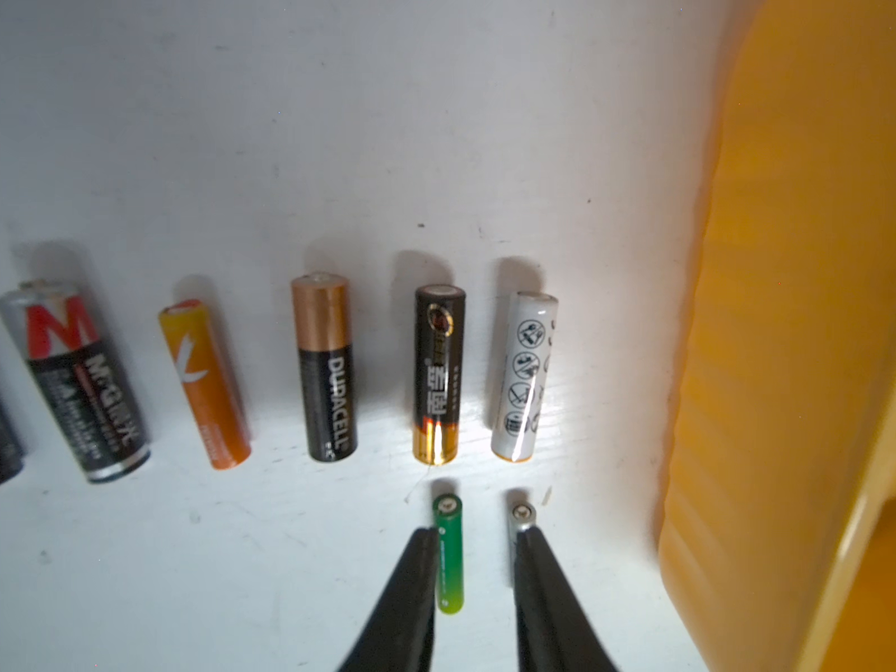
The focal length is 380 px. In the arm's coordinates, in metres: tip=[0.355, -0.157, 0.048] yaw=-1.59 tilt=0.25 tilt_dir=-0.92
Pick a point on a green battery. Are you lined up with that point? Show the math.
Green battery: at (446, 505)
Spot straight below the gripper: (460, 455)
Gap right in the picture ≈ -0.006 m
Gap up in the picture ≈ -0.014 m
Picture right, in the arm's axes = (cos(yaw), sin(yaw)) = (cos(-1.59), sin(-1.59)) = (-0.019, -1.000)
Picture up, in the arm's axes = (-sin(yaw), cos(yaw)) = (1.000, -0.019)
Move = gap right × picture right + gap up × picture up = -0.006 × (-0.019, -1.000) + (-0.014) × (1.000, -0.019) = (-0.014, 0.006) m
New position = tip + move = (0.355, -0.157) + (-0.014, 0.006) = (0.341, -0.151) m
Distance to move = √((-0.014)² + 0.006²) = 0.015 m
Lined up (within 0.02 m)? 0.015 < 0.02, so yes
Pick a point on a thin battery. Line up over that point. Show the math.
Thin battery: at (438, 299)
Spot straight below the gripper: (460, 455)
Gap right in the picture ≈ -0.007 m
Gap up in the picture ≈ 0.054 m
Picture right, in the arm's axes = (cos(yaw), sin(yaw)) = (cos(-1.59), sin(-1.59)) = (-0.019, -1.000)
Picture up, in the arm's axes = (-sin(yaw), cos(yaw)) = (1.000, -0.019)
Move = gap right × picture right + gap up × picture up = -0.007 × (-0.019, -1.000) + 0.054 × (1.000, -0.019) = (0.054, 0.006) m
New position = tip + move = (0.355, -0.157) + (0.054, 0.006) = (0.409, -0.151) m
Distance to move = √(0.054² + 0.006²) = 0.054 m
Lined up to begin with (within 0.02 m)? 0.054 ≥ 0.02, so no
